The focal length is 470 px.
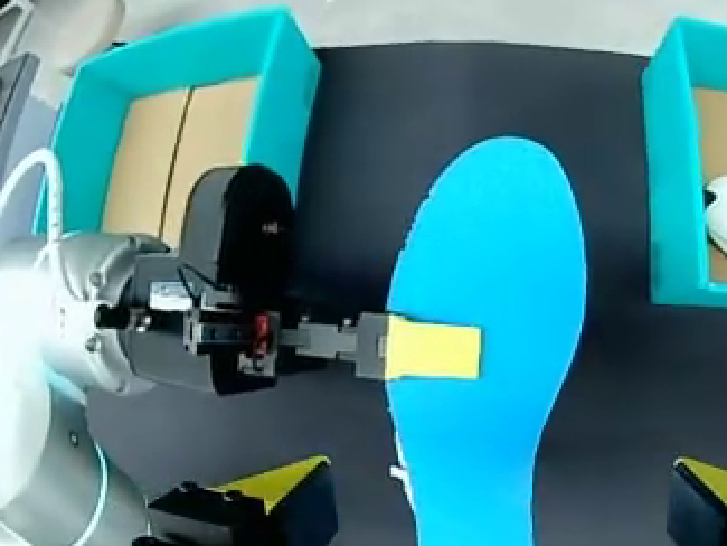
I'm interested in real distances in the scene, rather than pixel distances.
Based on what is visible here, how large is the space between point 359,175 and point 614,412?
40.8 centimetres

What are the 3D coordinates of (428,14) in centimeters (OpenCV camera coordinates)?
(16.8, -89.7, 145.7)

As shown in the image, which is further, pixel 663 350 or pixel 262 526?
pixel 663 350

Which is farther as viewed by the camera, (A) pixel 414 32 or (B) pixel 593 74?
(A) pixel 414 32

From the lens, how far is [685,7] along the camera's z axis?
47.93 inches

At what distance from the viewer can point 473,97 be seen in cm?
54.2

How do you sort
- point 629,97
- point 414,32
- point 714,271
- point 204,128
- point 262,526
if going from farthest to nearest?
point 414,32
point 204,128
point 629,97
point 714,271
point 262,526

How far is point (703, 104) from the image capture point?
1.494ft

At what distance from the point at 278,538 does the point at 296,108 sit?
53.2cm

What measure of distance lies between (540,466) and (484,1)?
1.519 m

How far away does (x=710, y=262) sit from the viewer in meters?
0.429

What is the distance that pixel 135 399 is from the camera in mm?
618

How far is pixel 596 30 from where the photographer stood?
1.295m

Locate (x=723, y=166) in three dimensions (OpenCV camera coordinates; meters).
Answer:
(0.427, -0.141, 0.440)

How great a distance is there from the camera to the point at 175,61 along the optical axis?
1.916 feet

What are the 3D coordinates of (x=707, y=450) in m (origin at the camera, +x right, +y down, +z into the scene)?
(0.388, 0.212, 0.410)

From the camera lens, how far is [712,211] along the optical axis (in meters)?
0.397

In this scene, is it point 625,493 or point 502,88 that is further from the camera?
point 502,88

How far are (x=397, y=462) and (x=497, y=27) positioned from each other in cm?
141.1

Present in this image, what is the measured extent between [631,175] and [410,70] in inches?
12.17

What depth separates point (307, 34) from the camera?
61.63 inches

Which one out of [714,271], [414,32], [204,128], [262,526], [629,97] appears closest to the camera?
[262,526]

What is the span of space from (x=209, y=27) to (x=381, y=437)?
530 millimetres
